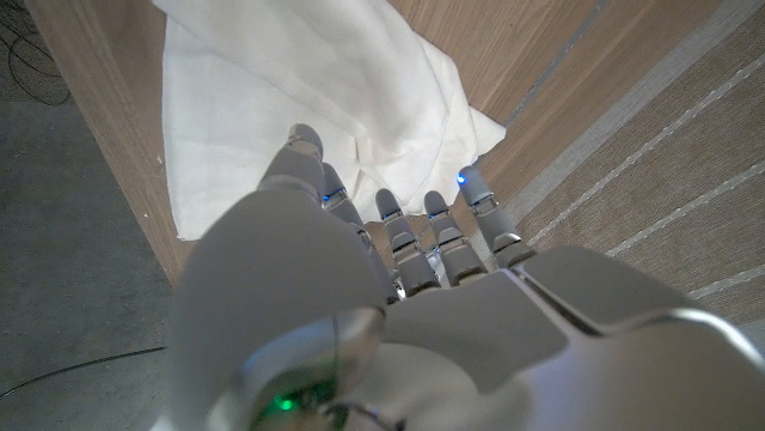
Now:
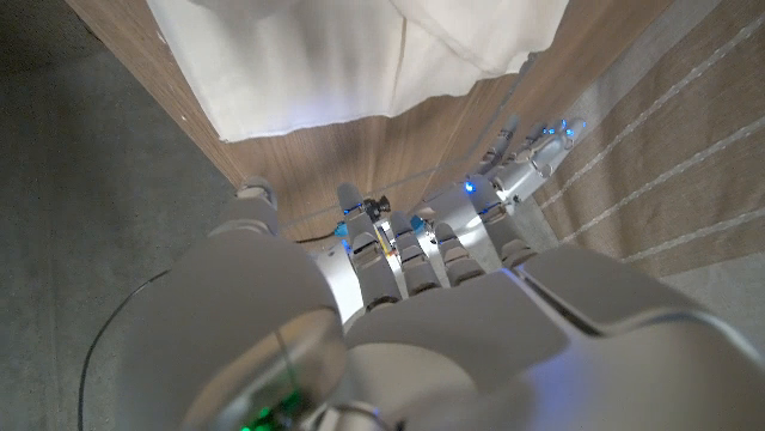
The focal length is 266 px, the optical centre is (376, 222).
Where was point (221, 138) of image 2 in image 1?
[179, 236]
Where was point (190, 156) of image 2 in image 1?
[98, 225]
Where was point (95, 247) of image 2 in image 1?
out of view
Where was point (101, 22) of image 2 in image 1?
[110, 143]
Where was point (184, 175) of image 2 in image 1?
[82, 246]
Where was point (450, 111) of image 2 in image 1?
[383, 233]
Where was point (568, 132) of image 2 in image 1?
hidden
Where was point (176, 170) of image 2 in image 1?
[72, 239]
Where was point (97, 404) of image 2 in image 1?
out of view
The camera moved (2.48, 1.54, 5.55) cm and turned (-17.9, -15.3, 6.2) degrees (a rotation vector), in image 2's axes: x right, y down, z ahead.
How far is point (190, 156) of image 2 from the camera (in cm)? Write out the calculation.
Same point in image 1: (98, 225)
Lens distortion: small
Without the rotation = (98, 225) rotated by (17.9, 15.3, -6.2) degrees = (209, 169)
Parallax in x = 209 - 190 = 19 px
Pixels from centre = 209 - 376 = -167 px
Depth = (focal length × move right - pixels from centre × move ahead) / parallax = (266 × 2.48 - (-167) × 5.55) / 19 = (659.68 - (-926.85)) / 19 = 1586.53 / 19 = 83.5 cm
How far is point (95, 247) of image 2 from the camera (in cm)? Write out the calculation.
Same point in image 1: out of view, so can't triangulate
Depth ≈ 74.8 cm
